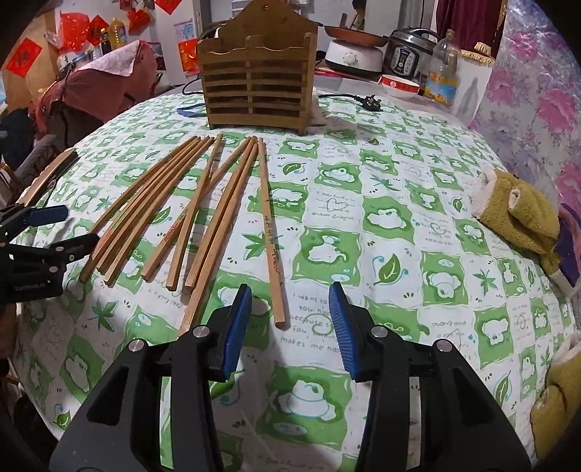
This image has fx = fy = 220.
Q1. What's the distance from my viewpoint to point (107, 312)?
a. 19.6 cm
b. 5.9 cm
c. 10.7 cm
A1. c. 10.7 cm

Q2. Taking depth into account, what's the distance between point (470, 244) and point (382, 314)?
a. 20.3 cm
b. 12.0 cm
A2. b. 12.0 cm

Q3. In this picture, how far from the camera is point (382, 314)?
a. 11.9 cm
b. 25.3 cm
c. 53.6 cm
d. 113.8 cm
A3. a. 11.9 cm

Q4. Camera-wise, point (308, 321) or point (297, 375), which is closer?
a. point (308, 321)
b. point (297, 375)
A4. b. point (297, 375)

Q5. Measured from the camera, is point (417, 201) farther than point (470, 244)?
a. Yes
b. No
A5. a. Yes

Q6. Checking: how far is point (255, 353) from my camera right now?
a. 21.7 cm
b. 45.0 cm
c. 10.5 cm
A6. c. 10.5 cm

